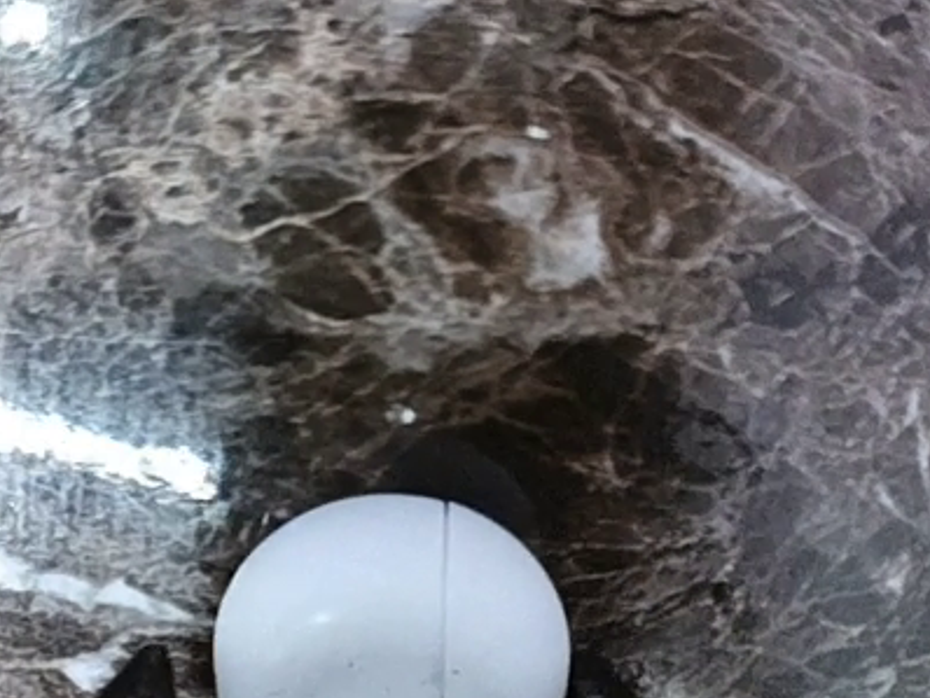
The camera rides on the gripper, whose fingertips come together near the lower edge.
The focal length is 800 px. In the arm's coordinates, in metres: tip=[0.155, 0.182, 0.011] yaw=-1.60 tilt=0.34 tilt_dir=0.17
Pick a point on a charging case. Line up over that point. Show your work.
Charging case: at (393, 650)
Going straight down, the gripper lands at: (361, 682)
Gap right in the image: about 0.005 m
Gap up in the image: about 0.015 m
Image right, in the arm's axes = (cos(yaw), sin(yaw)) = (cos(-1.60), sin(-1.60)) = (-0.029, -1.000)
Image up, in the arm's axes = (-sin(yaw), cos(yaw)) = (1.000, -0.029)
Move = gap right * image right + gap up * image up = 0.005 * (-0.029, -1.000) + 0.015 * (1.000, -0.029) = (0.015, -0.005) m
Goal = tip + move = (0.155, 0.182) + (0.015, -0.005) = (0.170, 0.177) m
Distance to move = sqrt(0.015^2 + (-0.005)^2) = 0.016 m
Lined up to begin with (within 0.02 m)? 0.016 < 0.02, so yes
